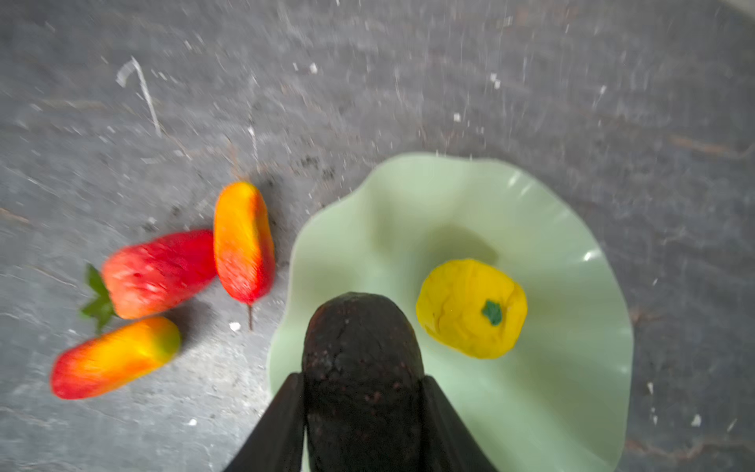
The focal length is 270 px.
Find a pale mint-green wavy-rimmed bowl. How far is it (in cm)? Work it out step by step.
Location: (541, 404)
Edges: (295, 244), (631, 362)
Apparent size = sqrt((631 - 295)^2 + (362 - 244)^2) = 356 px
Physical size ≈ 22.0 cm
Distance = focal length * physical size / apparent size = 270 * 22.0 / 356 = 16.7 cm
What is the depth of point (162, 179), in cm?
22.0
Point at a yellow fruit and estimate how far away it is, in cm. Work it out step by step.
Location: (470, 302)
Edges: (453, 348), (491, 266)
Apparent size = sqrt((491 - 453)^2 + (348 - 266)^2) = 90 px
Physical size ≈ 5.6 cm
Distance = focal length * physical size / apparent size = 270 * 5.6 / 90 = 16.8 cm
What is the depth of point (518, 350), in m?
0.201
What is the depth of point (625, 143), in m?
0.253
